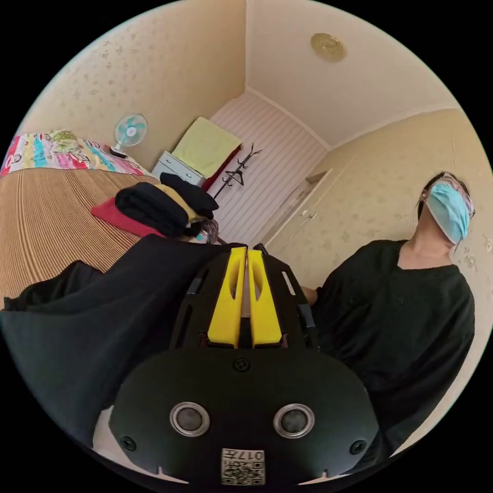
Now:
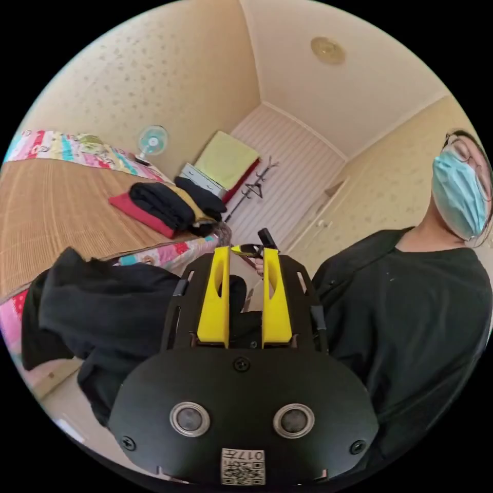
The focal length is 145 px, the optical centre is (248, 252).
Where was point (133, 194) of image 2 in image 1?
[120, 202]
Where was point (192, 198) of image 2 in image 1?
[183, 198]
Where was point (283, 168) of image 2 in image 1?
[264, 155]
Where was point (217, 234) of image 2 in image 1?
[206, 231]
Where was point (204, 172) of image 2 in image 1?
[182, 160]
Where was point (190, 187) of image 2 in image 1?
[180, 186]
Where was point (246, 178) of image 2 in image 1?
[227, 166]
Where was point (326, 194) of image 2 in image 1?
[307, 182]
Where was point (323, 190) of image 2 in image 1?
[304, 177]
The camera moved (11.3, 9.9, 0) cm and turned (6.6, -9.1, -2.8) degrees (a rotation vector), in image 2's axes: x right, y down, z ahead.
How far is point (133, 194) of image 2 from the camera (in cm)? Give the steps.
In image 1: (120, 202)
Lens distortion: too large to triangulate
Estimated depth ≈ 52.0 cm
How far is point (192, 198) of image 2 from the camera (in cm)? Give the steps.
In image 1: (183, 198)
Lens distortion: too large to triangulate
Estimated depth ≈ 84.5 cm
